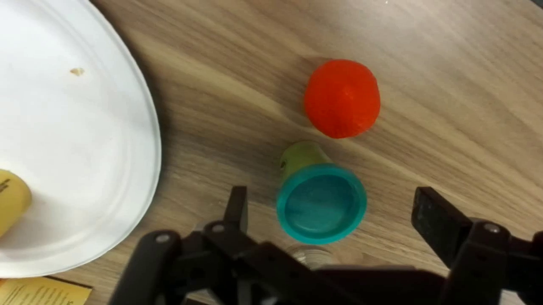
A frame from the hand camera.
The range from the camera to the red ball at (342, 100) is 16 centimetres.
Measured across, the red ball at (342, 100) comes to 4 centimetres.
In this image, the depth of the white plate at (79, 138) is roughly 20 centimetres.
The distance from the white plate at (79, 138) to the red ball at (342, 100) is 16 centimetres.
